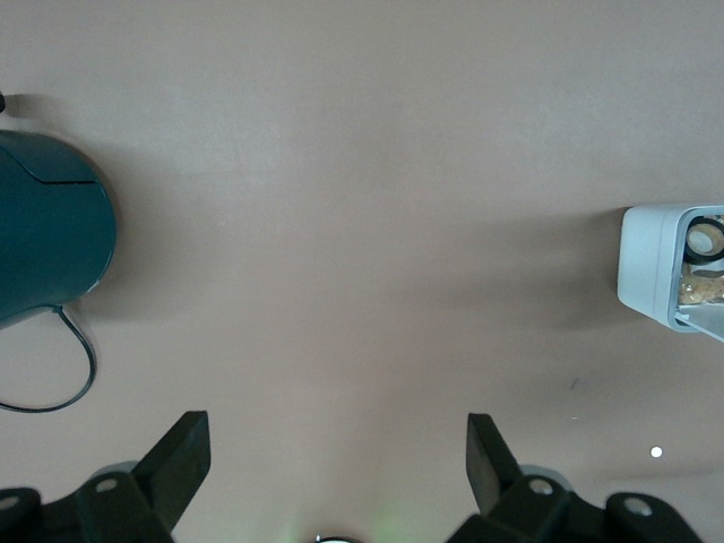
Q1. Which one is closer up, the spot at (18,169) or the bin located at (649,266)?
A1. The spot at (18,169).

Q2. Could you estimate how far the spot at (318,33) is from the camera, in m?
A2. 0.552 meters.

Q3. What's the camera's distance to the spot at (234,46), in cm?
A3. 55.4 centimeters.

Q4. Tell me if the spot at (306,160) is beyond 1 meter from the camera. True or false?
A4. False.

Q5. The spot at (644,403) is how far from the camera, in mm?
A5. 672 millimeters.

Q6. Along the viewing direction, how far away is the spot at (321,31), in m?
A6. 0.552 meters.

